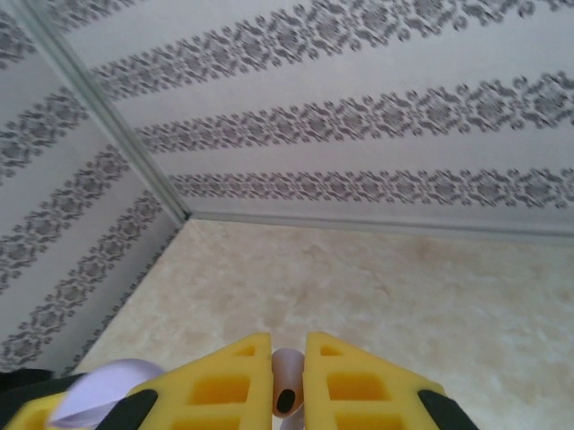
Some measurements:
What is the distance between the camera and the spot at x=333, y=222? 69.5 centimetres.
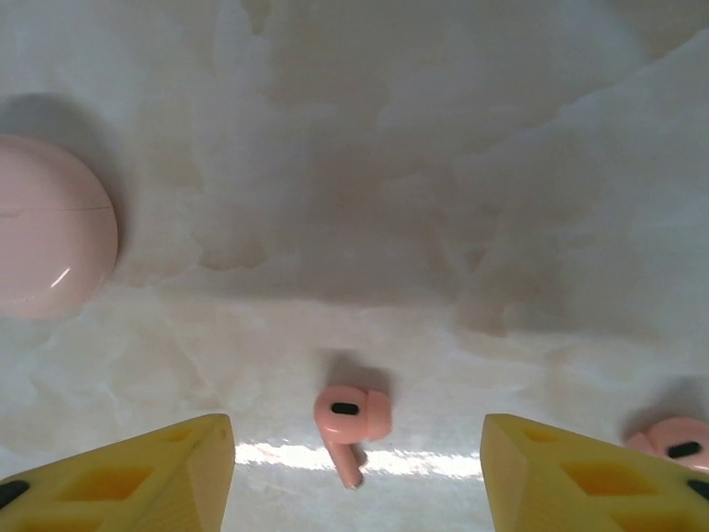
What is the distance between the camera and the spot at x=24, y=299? 11.5 centimetres.
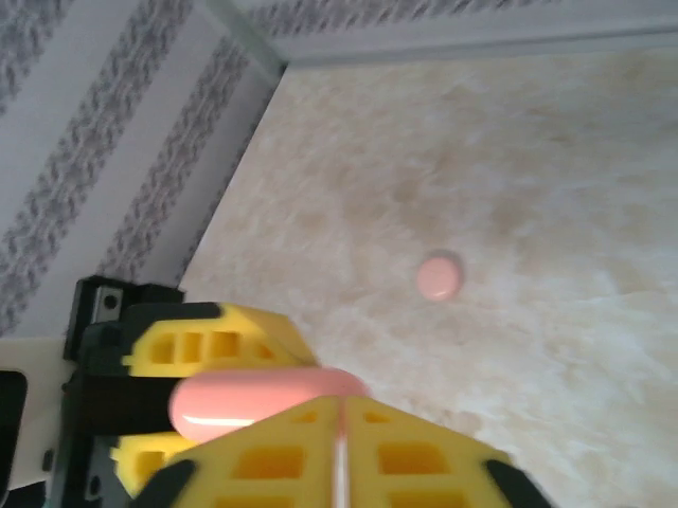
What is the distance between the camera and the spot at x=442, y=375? 42.0 centimetres.
